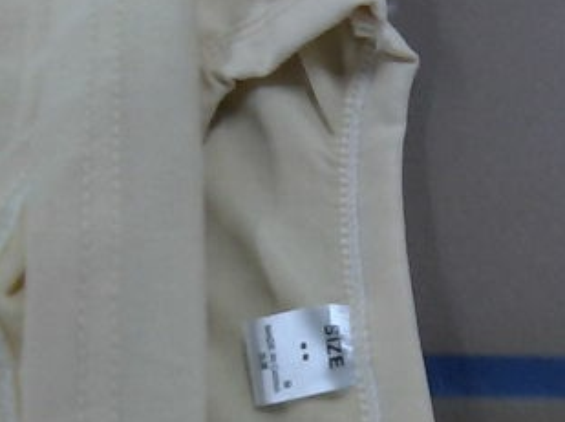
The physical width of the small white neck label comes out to 24 mm.
